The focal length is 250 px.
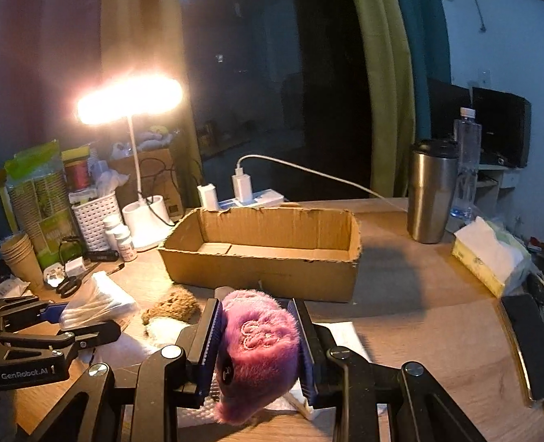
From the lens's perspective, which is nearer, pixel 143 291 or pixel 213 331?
pixel 213 331

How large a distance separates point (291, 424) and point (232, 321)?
5.70 inches

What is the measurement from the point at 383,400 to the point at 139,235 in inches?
20.02

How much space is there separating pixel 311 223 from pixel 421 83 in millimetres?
892

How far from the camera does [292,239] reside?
395mm

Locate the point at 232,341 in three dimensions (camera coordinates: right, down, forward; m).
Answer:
(-0.015, 0.048, 0.090)

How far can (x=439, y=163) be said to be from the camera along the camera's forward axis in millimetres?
303

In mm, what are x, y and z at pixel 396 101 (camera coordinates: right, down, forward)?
(477, -458, 791)

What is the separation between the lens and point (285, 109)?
84.1 centimetres

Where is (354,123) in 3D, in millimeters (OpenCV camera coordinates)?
(330, -390, 911)

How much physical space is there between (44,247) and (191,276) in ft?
1.180

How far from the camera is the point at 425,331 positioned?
224 mm

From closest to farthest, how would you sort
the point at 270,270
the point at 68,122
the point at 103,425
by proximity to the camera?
the point at 103,425 < the point at 270,270 < the point at 68,122

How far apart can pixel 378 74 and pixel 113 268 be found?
3.272 feet

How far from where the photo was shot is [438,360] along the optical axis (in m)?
0.187

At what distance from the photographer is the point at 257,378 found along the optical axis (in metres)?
0.075

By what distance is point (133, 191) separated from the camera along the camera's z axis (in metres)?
0.509

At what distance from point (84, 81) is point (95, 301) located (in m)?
0.709

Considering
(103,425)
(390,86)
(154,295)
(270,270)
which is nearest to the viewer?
(103,425)

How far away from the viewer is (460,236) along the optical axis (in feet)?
0.988

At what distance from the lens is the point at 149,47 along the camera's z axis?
0.494 meters

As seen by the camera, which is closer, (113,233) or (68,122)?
(113,233)

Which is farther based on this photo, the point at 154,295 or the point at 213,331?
the point at 154,295
